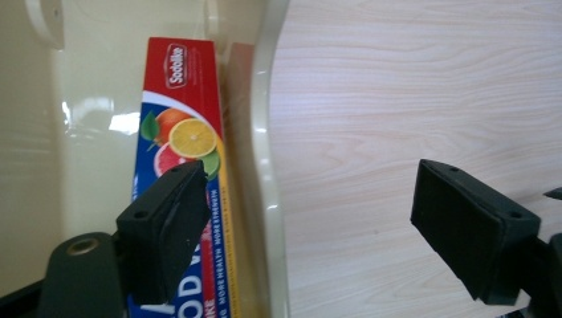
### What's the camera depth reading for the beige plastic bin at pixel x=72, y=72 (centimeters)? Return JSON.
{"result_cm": 24.8}

